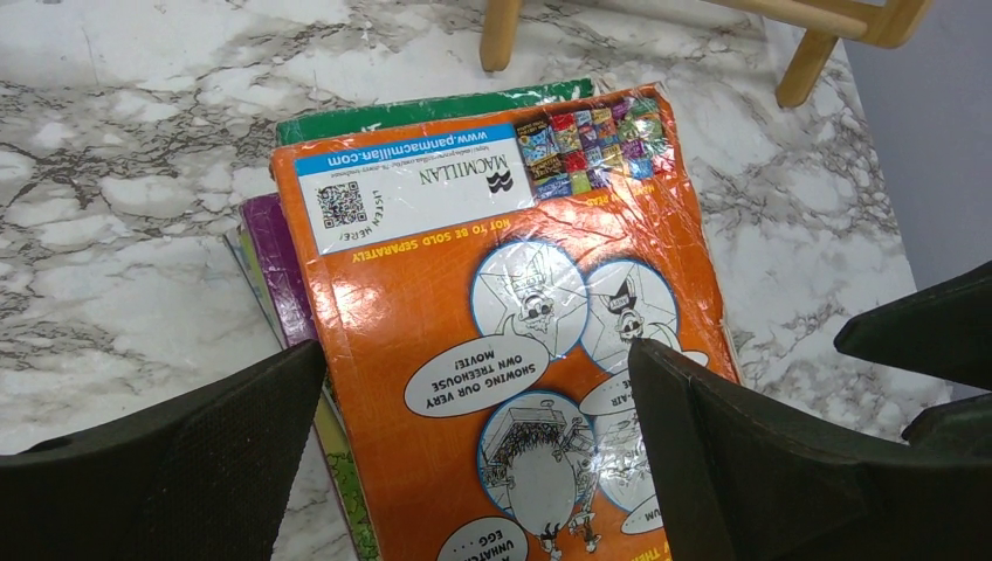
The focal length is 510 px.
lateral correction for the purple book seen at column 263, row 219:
Left.
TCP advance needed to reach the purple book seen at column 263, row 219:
5.3 cm.
